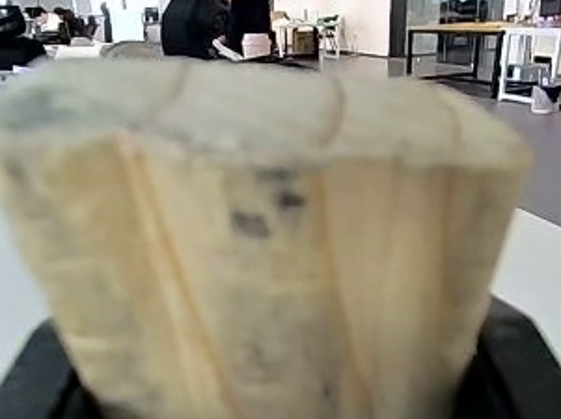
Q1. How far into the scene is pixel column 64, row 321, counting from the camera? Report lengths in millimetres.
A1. 61 millimetres or so.

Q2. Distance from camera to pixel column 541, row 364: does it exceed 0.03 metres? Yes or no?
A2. Yes

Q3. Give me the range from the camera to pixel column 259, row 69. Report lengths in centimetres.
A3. That's 6 centimetres.

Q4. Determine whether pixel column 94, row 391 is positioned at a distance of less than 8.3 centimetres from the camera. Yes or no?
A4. Yes

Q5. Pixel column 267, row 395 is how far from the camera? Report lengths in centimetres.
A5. About 6 centimetres.

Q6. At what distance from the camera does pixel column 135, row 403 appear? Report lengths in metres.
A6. Looks like 0.07 metres.

